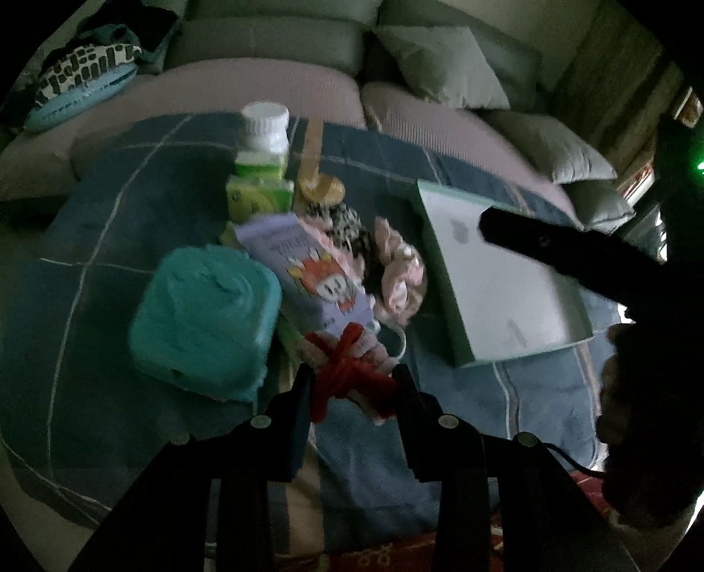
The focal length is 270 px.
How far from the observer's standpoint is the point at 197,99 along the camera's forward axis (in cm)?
37.8

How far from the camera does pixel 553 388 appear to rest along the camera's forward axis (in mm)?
252

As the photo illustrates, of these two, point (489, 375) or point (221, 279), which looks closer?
point (221, 279)

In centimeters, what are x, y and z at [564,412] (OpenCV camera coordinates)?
(26.8, 13.8, 23.9)

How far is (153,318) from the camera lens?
0.370 ft

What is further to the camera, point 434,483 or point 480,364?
point 480,364

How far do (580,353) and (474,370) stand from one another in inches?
9.49

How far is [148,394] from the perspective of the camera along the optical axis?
0.152 m

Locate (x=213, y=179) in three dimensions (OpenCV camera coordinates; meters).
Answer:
(-0.159, -0.143, 0.262)

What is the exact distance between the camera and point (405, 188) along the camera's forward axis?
13.40 inches

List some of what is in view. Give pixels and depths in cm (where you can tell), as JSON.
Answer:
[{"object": "blue plaid cover", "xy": [110, 219]}, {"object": "red-and-pink scrunchie", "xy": [347, 374], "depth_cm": 10.9}, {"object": "purple cartoon packet", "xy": [307, 273], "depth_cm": 16.7}]

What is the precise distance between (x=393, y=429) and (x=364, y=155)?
0.354 metres

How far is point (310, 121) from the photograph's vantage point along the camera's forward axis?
1.244 feet

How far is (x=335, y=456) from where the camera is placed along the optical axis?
0.563 ft

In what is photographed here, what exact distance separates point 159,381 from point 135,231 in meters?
0.160

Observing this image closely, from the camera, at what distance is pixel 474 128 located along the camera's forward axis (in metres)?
0.596

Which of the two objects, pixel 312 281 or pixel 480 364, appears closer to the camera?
pixel 312 281

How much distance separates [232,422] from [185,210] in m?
0.214
